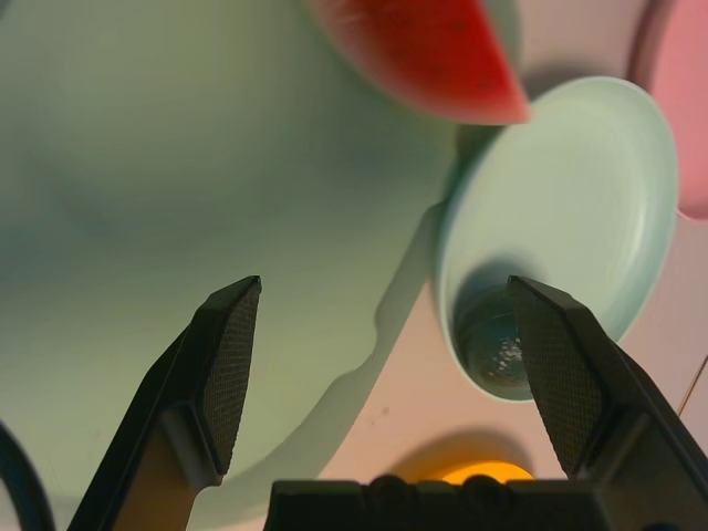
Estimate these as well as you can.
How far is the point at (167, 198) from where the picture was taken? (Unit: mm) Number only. 162
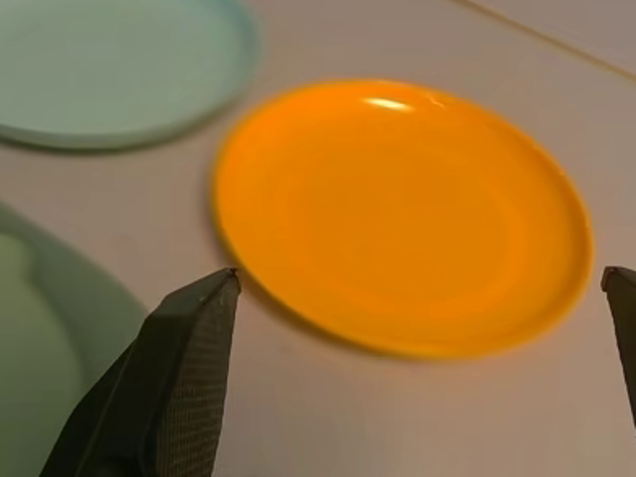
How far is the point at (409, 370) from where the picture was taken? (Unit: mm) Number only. 270
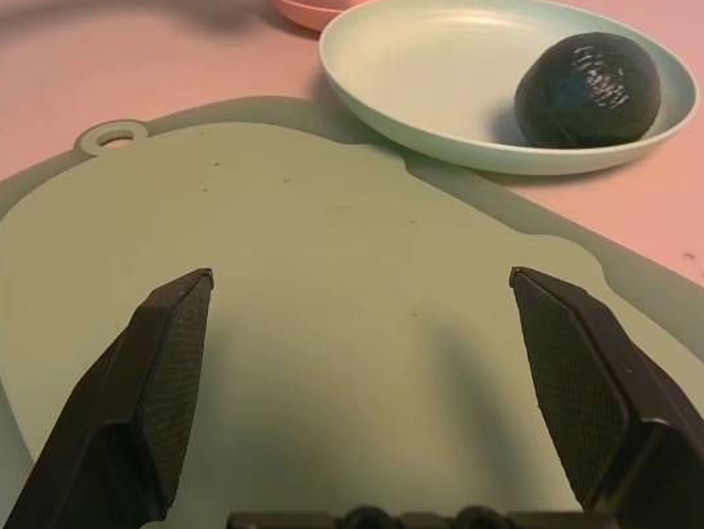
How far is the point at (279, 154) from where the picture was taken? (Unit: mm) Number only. 241
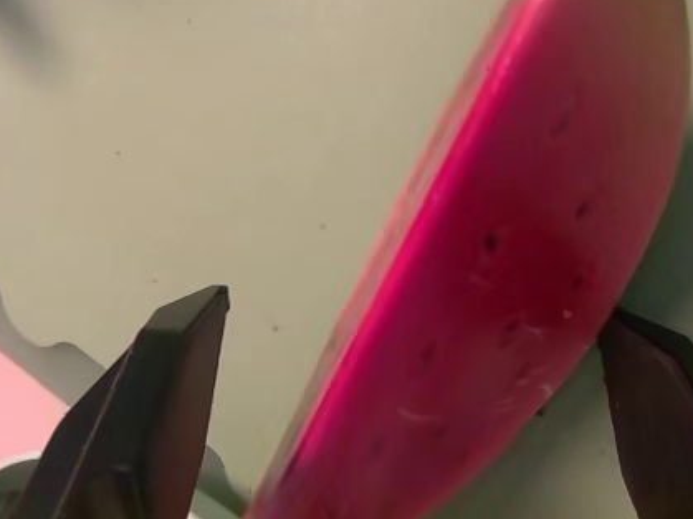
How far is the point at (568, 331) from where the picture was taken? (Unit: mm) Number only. 104
